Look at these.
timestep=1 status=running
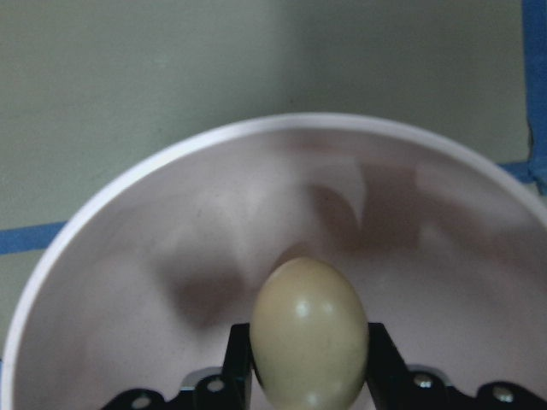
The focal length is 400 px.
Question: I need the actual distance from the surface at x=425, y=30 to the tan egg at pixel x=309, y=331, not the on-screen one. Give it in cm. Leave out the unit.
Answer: 11.9

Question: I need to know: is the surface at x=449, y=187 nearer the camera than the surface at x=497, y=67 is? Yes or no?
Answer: yes

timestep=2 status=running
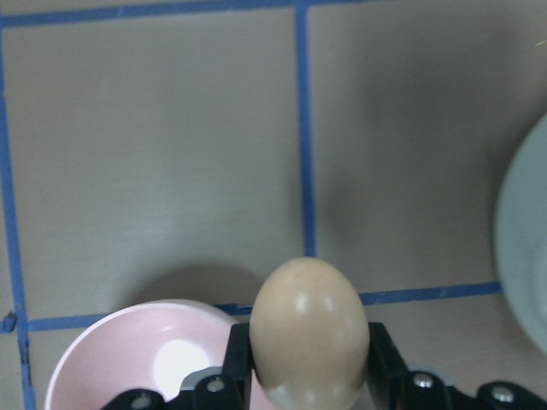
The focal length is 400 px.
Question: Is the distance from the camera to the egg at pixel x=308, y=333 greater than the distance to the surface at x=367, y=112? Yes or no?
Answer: no

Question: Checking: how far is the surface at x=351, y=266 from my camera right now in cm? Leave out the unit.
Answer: 32.2

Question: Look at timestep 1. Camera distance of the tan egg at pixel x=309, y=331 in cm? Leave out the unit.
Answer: 12.7

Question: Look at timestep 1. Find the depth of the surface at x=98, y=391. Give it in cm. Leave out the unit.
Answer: 12.3

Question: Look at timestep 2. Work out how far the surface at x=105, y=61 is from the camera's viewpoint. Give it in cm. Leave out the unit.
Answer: 31.0

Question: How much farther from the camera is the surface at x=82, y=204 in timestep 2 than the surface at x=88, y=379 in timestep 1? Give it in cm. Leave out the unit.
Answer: 19.7

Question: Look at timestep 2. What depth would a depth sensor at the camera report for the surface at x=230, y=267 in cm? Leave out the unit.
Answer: 32.1

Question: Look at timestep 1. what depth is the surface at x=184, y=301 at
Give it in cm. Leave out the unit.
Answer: 15.2

